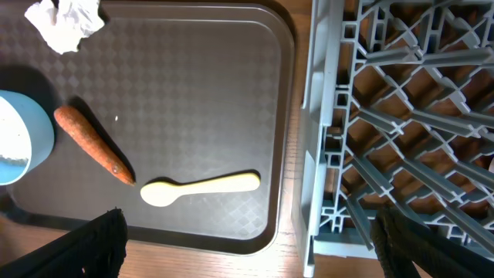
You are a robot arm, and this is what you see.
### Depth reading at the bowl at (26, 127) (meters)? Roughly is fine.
0.29 m.

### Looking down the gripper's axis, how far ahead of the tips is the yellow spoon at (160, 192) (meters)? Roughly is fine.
0.19 m.

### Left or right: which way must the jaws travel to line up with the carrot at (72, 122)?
Left.

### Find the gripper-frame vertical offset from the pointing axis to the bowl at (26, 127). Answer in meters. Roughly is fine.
Down 0.04 m.

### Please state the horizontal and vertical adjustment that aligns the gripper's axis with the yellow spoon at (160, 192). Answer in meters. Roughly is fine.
Left 0.11 m; down 0.13 m.

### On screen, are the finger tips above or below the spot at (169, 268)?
Above.

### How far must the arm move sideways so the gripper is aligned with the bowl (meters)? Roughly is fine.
Left 0.25 m.

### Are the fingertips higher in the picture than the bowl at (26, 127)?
No.

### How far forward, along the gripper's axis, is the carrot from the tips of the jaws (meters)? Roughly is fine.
0.20 m.

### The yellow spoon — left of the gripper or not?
Yes.

